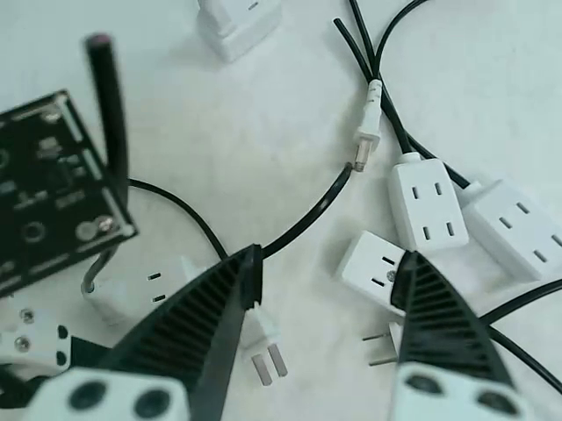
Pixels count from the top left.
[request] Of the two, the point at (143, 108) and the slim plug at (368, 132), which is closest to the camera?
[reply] The slim plug at (368, 132) is nearer the lens.
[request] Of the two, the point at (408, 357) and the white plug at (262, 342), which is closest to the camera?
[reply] The point at (408, 357) is nearer the lens.
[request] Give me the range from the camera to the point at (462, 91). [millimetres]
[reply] The point at (462, 91) sits about 235 millimetres away.
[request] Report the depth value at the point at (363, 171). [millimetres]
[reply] It's 227 millimetres away.
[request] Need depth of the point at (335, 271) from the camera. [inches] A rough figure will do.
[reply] The camera is 8 inches from the point at (335, 271).
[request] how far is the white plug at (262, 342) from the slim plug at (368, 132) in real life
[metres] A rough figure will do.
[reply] I'd say 0.12 metres.
